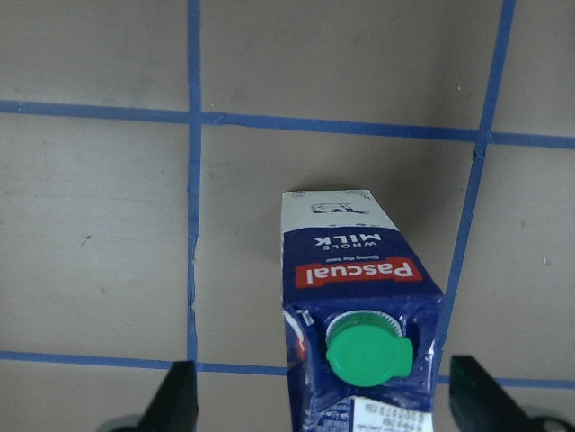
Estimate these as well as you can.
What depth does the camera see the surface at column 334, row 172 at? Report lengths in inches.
13.8 inches
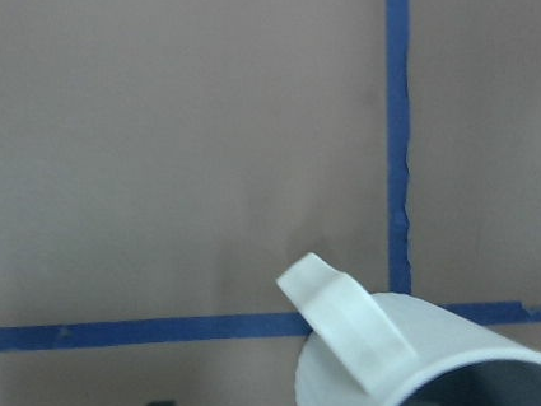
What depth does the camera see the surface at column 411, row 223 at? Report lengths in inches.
9.9 inches
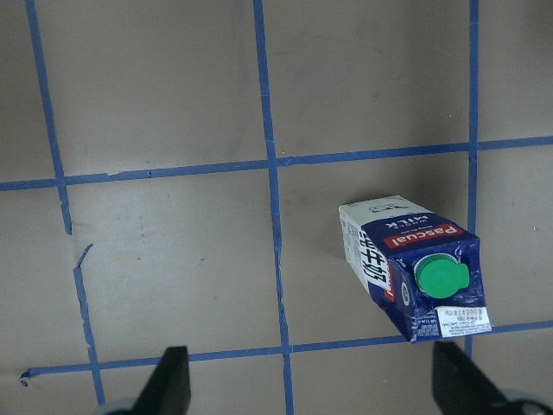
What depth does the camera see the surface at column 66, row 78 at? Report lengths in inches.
17.3 inches
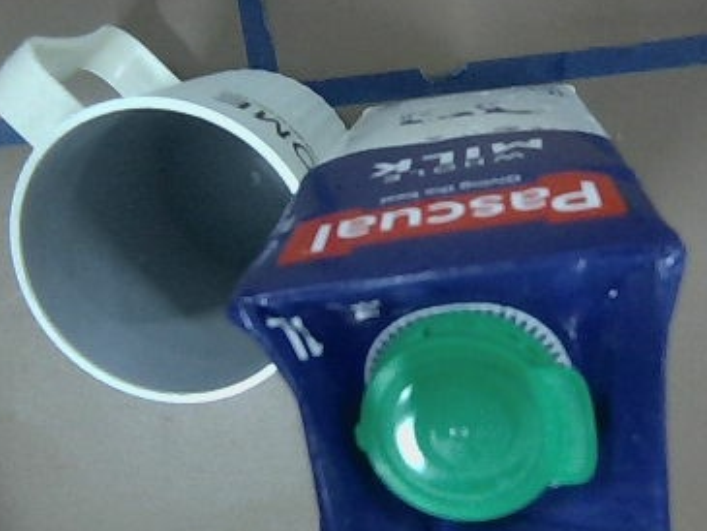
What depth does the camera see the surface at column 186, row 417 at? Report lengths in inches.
14.3 inches
